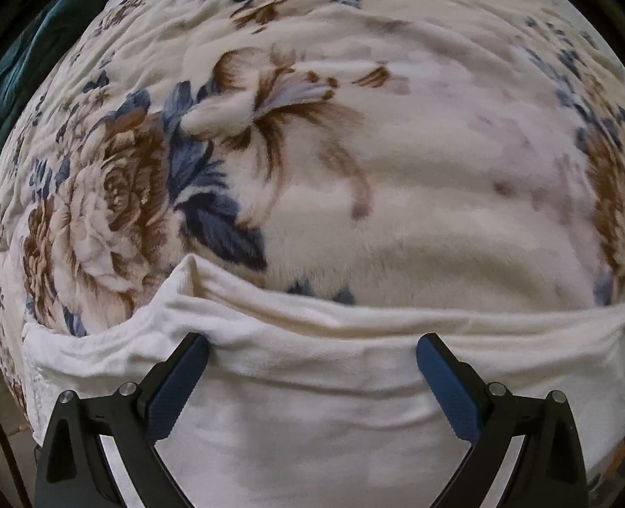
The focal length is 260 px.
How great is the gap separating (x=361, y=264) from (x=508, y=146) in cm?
11.1

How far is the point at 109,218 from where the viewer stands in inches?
5.42

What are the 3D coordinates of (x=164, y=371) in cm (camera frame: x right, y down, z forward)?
(-5.4, 4.2, 7.4)

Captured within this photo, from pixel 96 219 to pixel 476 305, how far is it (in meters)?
0.251

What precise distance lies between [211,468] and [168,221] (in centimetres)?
16.4

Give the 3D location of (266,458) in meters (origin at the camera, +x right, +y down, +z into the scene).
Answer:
(-0.027, 0.120, 0.113)

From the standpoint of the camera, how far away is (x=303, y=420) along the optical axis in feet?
0.363

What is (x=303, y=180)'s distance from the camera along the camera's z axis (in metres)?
0.118

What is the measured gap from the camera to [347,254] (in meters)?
0.113

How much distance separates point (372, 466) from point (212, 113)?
228 millimetres

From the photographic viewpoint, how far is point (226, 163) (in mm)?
128

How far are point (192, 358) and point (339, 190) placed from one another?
9.9 centimetres

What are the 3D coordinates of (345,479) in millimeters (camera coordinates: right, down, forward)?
(20, 134, 107)

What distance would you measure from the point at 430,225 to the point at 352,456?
129 mm

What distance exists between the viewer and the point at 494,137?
0.105 m

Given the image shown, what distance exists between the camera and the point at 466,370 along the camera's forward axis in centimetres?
7.2

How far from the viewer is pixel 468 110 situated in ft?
0.356

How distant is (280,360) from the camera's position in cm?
10.9
